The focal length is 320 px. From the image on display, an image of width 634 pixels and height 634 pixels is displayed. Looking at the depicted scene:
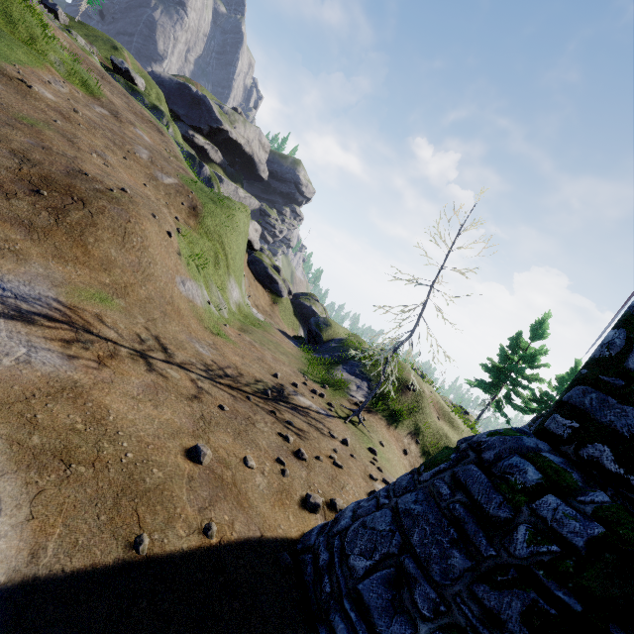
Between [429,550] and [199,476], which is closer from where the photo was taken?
[429,550]

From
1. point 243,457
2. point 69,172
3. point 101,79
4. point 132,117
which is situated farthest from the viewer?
point 101,79

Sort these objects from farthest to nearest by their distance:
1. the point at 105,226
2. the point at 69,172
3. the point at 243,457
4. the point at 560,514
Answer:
the point at 69,172 > the point at 105,226 > the point at 243,457 > the point at 560,514

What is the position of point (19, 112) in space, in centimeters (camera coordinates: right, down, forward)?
(-1114, -766, 1187)

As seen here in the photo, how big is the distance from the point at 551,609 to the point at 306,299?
4180 centimetres

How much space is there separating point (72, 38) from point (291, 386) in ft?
137

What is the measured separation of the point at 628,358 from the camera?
3637mm

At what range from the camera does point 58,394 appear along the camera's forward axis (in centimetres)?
404

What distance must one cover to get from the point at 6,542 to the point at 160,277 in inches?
364

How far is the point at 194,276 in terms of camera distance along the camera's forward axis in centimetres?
1362

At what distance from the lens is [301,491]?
5547mm

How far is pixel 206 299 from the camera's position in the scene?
13.9 metres

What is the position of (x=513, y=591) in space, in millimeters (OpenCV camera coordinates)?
(1782, 2491, 2873)

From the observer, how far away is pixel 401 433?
13797mm

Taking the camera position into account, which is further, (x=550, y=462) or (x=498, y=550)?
(x=550, y=462)

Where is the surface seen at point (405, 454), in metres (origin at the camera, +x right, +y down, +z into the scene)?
(3.64, 5.63, 13.00)

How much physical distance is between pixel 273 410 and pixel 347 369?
985 centimetres

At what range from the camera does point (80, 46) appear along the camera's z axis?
102 ft

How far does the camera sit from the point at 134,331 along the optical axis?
7410mm

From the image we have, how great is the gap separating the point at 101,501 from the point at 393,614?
310 centimetres

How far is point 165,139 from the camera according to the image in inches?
1092

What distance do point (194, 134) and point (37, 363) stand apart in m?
65.1

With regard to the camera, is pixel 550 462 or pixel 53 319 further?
pixel 53 319
